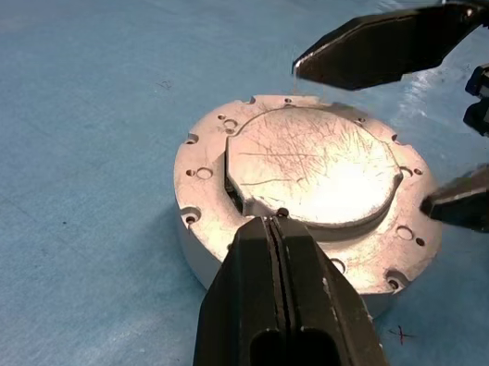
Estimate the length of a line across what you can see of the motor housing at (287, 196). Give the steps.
Actual span ≈ 8.6 cm
Endpoints: (174, 177), (440, 222)
Span in the image = √((440 − 174)² + (222 − 177)²) = 270 px
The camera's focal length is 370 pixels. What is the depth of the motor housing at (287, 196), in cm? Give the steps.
Depth = focal length × actual span / span in the image = 370 × 8.6 / 270 = 11.8 cm
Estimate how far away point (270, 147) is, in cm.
12.3
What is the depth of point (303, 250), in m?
0.08
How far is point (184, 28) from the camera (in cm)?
29.0
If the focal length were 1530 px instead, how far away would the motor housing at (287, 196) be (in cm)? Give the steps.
Depth = focal length × actual span / span in the image = 1530 × 8.6 / 270 = 48.7 cm
